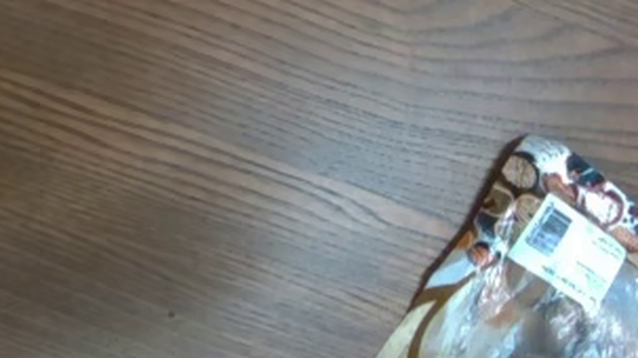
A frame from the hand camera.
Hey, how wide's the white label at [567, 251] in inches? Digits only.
1.9
